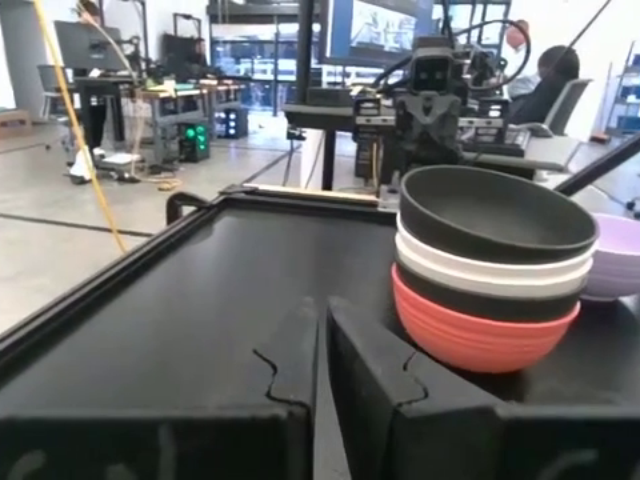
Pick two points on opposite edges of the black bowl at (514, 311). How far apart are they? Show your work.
True size: about 12.1 cm
Opposite edges: (404, 282), (571, 311)
Apparent size = sqrt((571 - 404)^2 + (311 - 282)^2) = 169 px
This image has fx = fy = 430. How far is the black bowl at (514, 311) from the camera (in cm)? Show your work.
Depth = focal length * true size / apparent size = 430 * 12.1 / 169 = 30.8 cm
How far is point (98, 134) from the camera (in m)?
4.808
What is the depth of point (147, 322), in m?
0.439
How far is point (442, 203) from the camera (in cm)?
42.0
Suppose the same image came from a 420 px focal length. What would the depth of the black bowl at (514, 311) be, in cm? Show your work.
Depth = focal length * true size / apparent size = 420 * 12.1 / 169 = 30.1 cm
